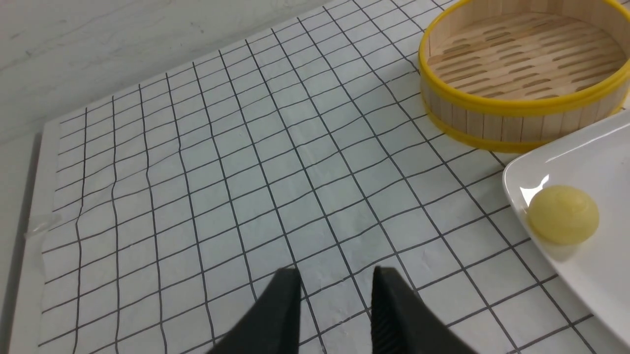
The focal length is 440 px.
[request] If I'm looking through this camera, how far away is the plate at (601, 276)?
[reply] Its depth is about 37.6 centimetres.
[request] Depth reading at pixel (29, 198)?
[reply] 66.0 centimetres.
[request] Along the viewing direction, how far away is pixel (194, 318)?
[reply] Looks like 45.9 centimetres.
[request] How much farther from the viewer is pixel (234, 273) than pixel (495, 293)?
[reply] Roughly 8.7 centimetres farther from the camera.
